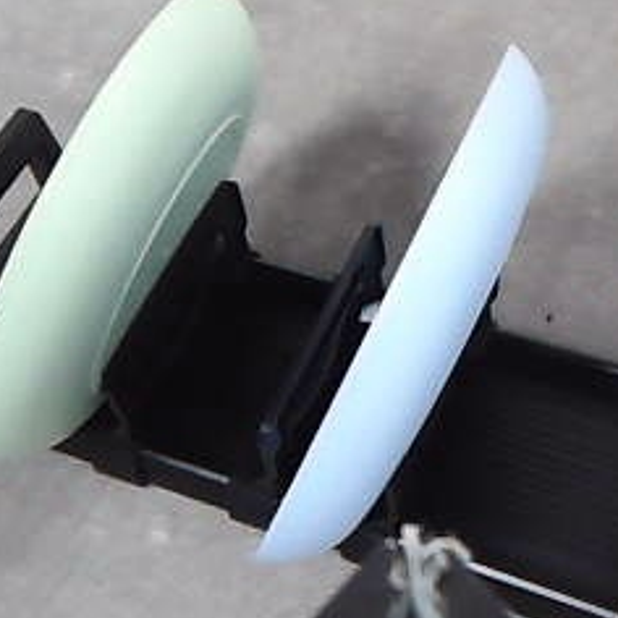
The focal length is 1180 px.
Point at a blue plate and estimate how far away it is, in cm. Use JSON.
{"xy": [417, 307], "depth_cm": 30.9}
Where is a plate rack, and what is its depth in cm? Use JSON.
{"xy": [614, 477], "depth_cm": 47.2}
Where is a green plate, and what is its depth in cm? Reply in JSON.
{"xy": [111, 255], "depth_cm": 37.2}
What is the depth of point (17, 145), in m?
0.508
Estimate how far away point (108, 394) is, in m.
0.439
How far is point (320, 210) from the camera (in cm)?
56.8
